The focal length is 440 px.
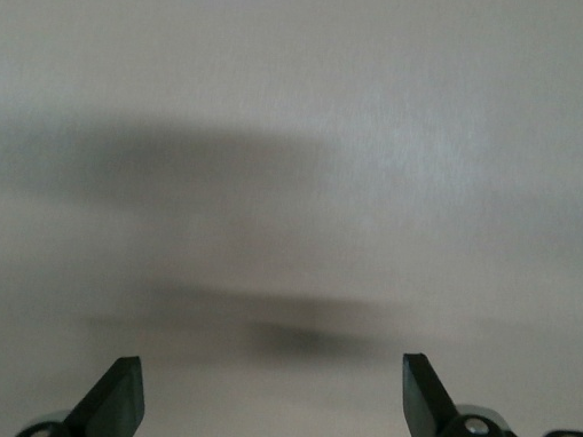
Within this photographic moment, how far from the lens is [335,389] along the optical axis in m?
0.204

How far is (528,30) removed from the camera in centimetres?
18.2

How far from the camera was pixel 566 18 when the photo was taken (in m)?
0.181

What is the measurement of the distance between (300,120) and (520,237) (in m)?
0.111

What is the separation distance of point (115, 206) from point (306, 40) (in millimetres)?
107

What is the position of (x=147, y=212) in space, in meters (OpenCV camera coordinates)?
(-0.061, -0.003, 0.190)

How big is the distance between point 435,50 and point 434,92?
0.017m

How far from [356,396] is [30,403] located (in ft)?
0.480

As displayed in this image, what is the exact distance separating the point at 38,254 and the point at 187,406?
94 mm

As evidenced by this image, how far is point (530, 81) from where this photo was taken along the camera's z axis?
0.185 metres

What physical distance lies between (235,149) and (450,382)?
144 millimetres

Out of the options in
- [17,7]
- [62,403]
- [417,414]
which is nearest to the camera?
[417,414]

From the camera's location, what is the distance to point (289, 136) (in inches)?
7.35

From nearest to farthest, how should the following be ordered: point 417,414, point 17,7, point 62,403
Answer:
point 417,414 < point 17,7 < point 62,403

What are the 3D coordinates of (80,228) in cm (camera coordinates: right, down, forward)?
(-9.0, 0.4, 19.1)

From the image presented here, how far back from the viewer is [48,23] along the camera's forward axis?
0.178 m

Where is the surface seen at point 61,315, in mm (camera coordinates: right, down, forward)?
(-100, 42, 196)

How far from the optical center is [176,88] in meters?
0.183

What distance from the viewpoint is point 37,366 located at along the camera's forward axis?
0.655 feet

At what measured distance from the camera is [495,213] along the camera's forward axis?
0.193 meters

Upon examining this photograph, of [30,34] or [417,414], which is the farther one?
[30,34]

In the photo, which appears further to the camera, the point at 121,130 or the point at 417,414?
the point at 121,130

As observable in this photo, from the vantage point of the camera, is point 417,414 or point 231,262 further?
point 231,262
